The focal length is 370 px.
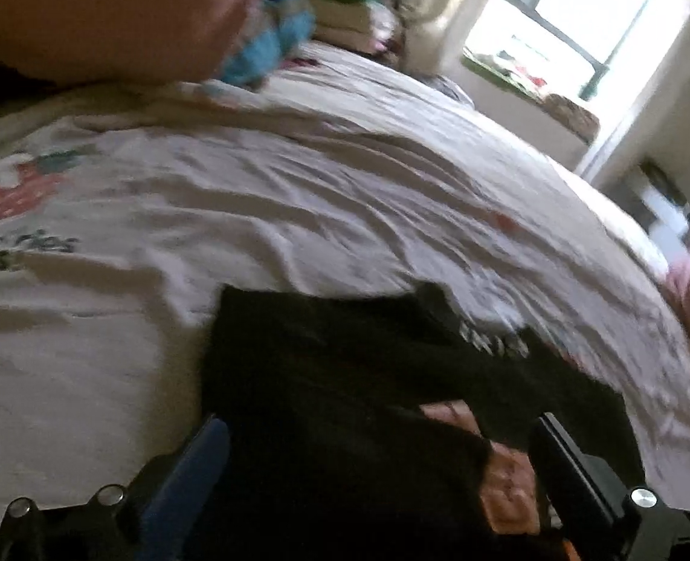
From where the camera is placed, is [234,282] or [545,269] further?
[545,269]

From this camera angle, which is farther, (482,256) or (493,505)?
(482,256)

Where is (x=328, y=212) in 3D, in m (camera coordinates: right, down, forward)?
(-0.017, -0.069, 0.374)

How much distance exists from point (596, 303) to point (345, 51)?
1371mm

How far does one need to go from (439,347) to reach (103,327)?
0.246m

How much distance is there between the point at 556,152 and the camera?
2532 mm

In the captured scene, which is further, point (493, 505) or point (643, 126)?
point (643, 126)

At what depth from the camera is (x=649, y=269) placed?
90.3 cm

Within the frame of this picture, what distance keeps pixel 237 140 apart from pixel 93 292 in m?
0.266

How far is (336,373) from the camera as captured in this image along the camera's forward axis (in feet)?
0.747

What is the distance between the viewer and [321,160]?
0.448 m

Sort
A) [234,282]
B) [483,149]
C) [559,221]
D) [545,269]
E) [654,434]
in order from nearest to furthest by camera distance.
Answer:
[234,282] → [654,434] → [545,269] → [559,221] → [483,149]

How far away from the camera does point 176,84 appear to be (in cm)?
38.6

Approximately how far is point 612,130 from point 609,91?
0.644 metres

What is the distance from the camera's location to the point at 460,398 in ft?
0.842

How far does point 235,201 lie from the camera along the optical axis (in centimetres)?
32.4

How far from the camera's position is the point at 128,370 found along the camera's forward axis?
0.186 metres

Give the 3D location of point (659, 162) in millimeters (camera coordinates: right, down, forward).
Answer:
(2662, -1125, 2246)

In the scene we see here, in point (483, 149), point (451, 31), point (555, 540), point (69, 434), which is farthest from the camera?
point (451, 31)

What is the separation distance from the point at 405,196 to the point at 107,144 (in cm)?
36.2

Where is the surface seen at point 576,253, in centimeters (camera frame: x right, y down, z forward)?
(43.4, -6.1, 60.6)

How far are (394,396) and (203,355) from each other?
0.124 m

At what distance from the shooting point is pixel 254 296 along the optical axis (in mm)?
240
